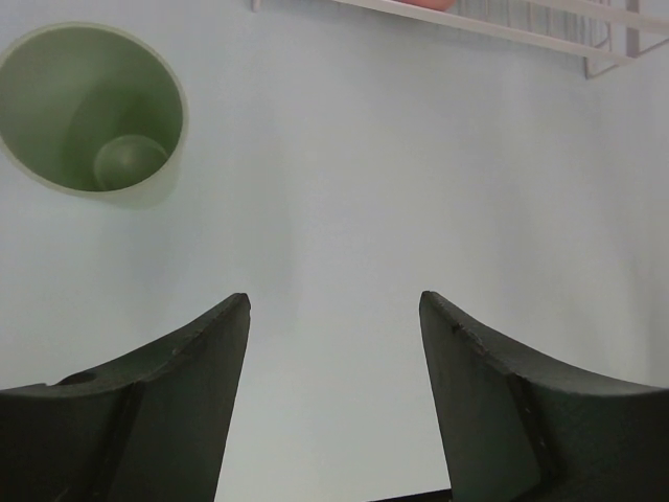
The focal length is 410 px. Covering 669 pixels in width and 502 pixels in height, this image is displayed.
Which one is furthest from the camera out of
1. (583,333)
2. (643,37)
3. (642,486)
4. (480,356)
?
(643,37)

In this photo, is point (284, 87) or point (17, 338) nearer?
point (17, 338)

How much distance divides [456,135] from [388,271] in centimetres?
15.7

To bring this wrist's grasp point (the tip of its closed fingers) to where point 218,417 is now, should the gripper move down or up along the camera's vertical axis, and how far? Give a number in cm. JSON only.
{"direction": "down", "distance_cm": 2.8}

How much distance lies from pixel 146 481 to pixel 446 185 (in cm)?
37.6

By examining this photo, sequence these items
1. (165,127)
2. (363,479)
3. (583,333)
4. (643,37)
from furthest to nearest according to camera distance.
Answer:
1. (643,37)
2. (583,333)
3. (363,479)
4. (165,127)

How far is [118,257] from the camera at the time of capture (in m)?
0.31

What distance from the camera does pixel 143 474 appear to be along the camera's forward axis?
0.239 ft

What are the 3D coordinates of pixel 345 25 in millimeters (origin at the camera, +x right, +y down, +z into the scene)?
(7, -214, 380)

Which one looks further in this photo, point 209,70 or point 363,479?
point 363,479

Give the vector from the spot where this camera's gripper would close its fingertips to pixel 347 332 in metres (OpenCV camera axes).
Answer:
(0.010, 0.052, 0.216)

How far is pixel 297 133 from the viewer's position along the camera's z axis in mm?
360

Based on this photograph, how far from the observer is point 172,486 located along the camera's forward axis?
85mm

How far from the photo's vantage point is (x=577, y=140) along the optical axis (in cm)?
46.2

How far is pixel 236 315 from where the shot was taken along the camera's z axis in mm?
133

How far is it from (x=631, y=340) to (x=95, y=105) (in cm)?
57.8

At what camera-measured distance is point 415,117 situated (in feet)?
1.30

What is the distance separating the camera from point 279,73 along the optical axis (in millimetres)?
358

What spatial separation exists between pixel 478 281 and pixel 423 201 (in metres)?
0.10

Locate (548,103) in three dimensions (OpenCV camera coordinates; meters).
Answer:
(0.234, -0.169, 0.452)

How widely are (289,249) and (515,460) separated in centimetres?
29.4

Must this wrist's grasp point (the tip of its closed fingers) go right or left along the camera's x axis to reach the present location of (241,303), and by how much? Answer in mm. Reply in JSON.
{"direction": "left", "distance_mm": 32}

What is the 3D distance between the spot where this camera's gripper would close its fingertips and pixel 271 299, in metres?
0.20

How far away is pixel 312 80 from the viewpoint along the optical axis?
1.204ft

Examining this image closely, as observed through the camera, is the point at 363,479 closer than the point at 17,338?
No

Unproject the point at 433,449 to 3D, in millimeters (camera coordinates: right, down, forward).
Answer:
(91, 186, 388)

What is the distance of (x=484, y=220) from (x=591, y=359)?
0.21 meters
